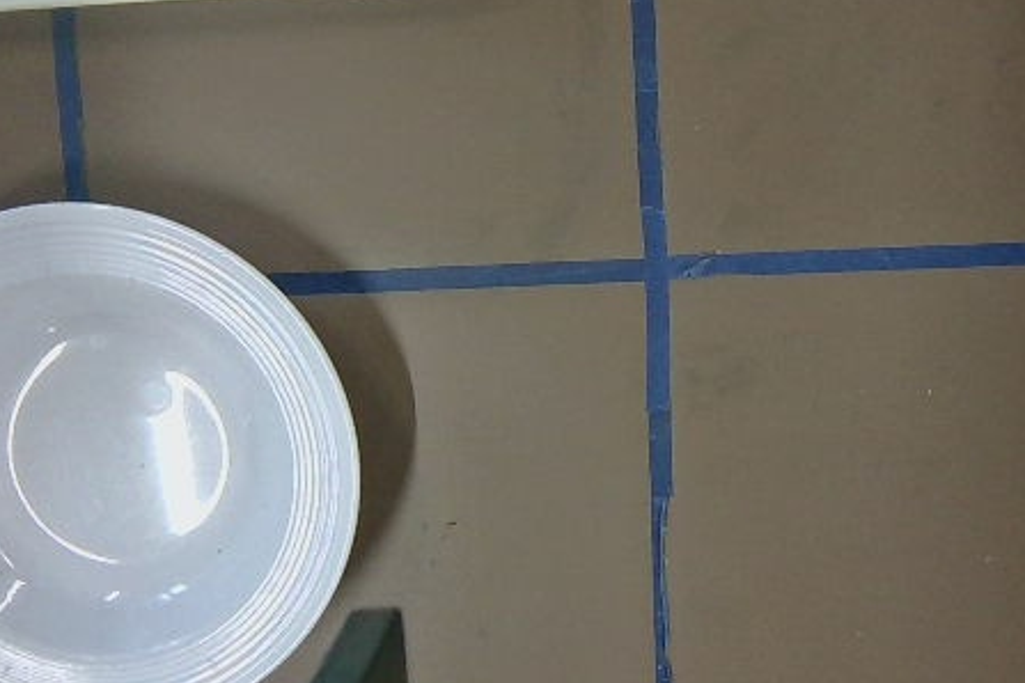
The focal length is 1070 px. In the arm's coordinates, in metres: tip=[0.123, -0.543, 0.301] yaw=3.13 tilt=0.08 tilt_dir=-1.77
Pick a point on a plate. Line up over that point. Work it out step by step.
Plate: at (131, 459)
Where the gripper would land: (665, 349)
Offset right in the picture ≈ -0.235 m
Offset up in the picture ≈ -0.042 m
Picture right, in the arm's axes = (cos(yaw), sin(yaw)) = (cos(3.13), sin(3.13)) = (-1.000, 0.012)
Picture up, in the arm's axes = (-sin(yaw), cos(yaw)) = (-0.012, -1.000)
Move = offset right × picture right + offset up × picture up = -0.235 × (-1.000, 0.012) + (-0.042) × (-0.012, -1.000) = (0.236, 0.039) m
New position = tip + move = (0.123, -0.543) + (0.236, 0.039) = (0.359, -0.504) m
Length of the move = √(0.236² + 0.039²) = 0.239 m
Lined up before the move (within 0.02 m)? 0.239 ≥ 0.02, so no
